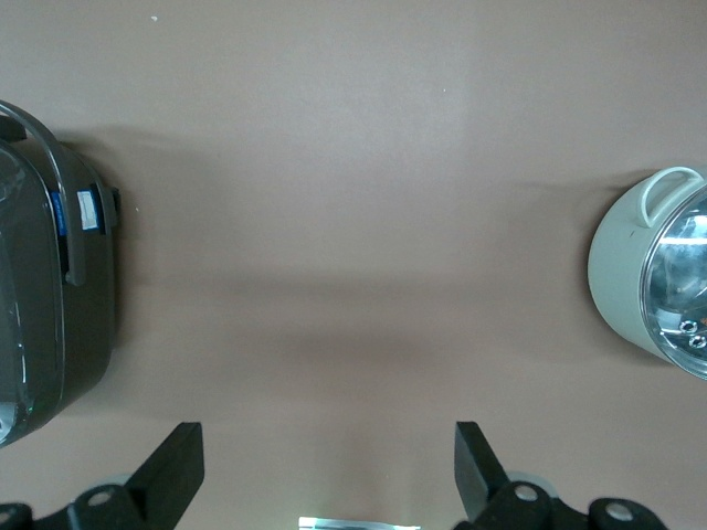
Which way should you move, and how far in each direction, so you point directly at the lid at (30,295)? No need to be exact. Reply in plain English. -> Go 314 mm to the left and 14 mm up.
